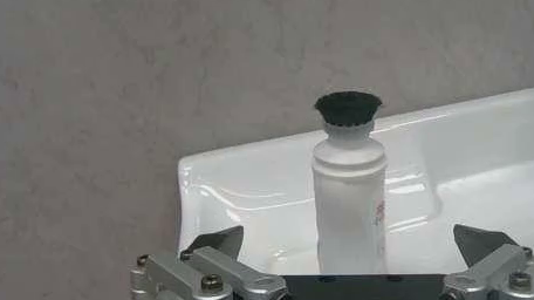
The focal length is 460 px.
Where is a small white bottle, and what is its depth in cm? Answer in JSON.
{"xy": [348, 192], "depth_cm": 23.0}
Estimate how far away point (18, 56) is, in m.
0.36
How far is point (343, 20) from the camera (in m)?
0.40
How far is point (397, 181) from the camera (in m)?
0.41
